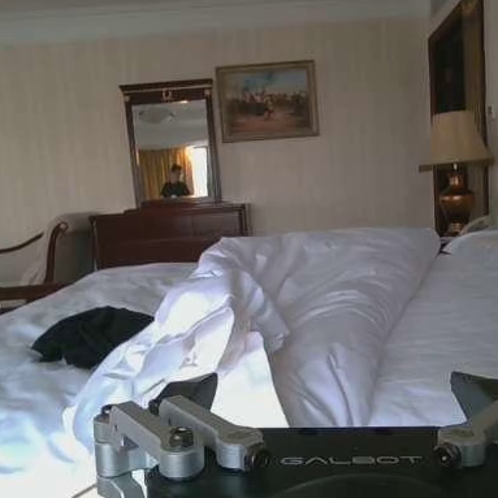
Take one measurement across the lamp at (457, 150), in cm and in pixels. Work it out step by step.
Real size ≈ 57.4 cm
Edge pixels: (448, 112), (472, 208)
Apparent size = sqrt((472 - 448)^2 + (208 - 112)^2) = 99 px
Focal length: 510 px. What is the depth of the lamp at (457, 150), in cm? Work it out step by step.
Depth = focal length * real size / apparent size = 510 * 57.4 / 99 = 295.7 cm
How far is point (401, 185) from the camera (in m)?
4.34
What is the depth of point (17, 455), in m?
0.71
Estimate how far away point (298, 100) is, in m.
4.21
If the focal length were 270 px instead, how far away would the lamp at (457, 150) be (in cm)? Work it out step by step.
Depth = focal length * real size / apparent size = 270 * 57.4 / 99 = 156.5 cm
